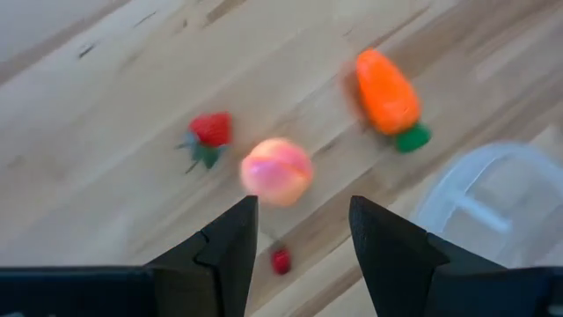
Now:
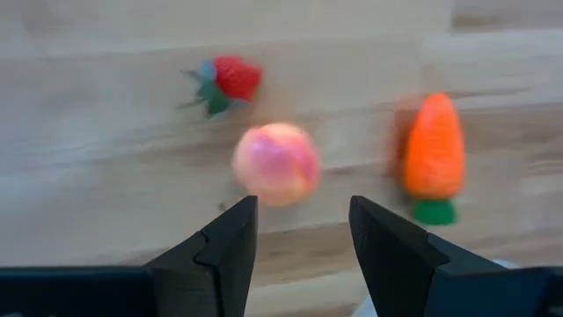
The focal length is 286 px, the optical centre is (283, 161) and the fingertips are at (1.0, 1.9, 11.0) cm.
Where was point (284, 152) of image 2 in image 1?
[275, 162]
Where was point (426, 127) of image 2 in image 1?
[368, 81]
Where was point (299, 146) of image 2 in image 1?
[285, 151]
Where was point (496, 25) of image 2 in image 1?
out of view
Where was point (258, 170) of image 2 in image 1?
[264, 185]
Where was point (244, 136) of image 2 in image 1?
[242, 166]
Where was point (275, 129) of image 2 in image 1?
[261, 149]
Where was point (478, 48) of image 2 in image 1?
out of view
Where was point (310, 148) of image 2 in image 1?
[293, 147]
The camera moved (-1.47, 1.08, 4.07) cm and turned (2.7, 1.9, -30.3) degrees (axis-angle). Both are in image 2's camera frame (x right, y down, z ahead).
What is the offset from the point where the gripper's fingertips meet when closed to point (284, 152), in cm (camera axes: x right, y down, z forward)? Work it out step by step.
Match in image 1: (275, 162)
Lens distortion: small
Corrected for the turn = (275, 162) rotated by (-2.7, -1.9, 30.3) degrees = (263, 168)
Disparity in x = 263 - 284 = -21 px
Pixels from centre = 263 - 283 = -20 px
Depth = (focal length * move right - pixels from centre * move ahead) / disparity = (286 * (-1.47) - (-20) * 4.07) / (-21) = (-420.42 - (-81.4)) / (-21) = -339.02 / (-21) = 16.1 cm
Right of the camera = (x - centre x) * depth / focal length = (284 - 283) * 16.1 / 286 = 0.1 cm
Down from the camera = (y - centre y) * depth / focal length = (152 - 161) * 16.1 / 286 = -0.5 cm
Offset = (right, down, depth) - fingertips = (0.1, -0.5, 16.1) - (1.0, 1.9, 11.0) = (-0.9, -2.4, 5.1) cm
Is that point where the fingertips would close? no
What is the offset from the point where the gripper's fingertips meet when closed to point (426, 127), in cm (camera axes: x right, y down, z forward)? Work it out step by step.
Match in image 1: (368, 81)
Lens distortion: small
Corrected for the turn = (368, 81) rotated by (-2.7, -1.9, 30.3) degrees = (382, 146)
Disparity in x = 382 - 426 = -44 px
Pixels from centre = 382 - 283 = 99 px
Depth = (focal length * move right - pixels from centre * move ahead) / disparity = (286 * (-1.47) - 99 * 4.07) / (-44) = (-420.42 - 402.93) / (-44) = -823.35 / (-44) = 18.7 cm
Right of the camera = (x - centre x) * depth / focal length = (426 - 283) * 18.7 / 286 = 9.3 cm
Down from the camera = (y - centre y) * depth / focal length = (127 - 161) * 18.7 / 286 = -2.2 cm
Offset = (right, down, depth) - fingertips = (9.3, -2.2, 18.7) - (1.0, 1.9, 11.0) = (8.3, -4.1, 7.7) cm
Is that point where the fingertips would close? no
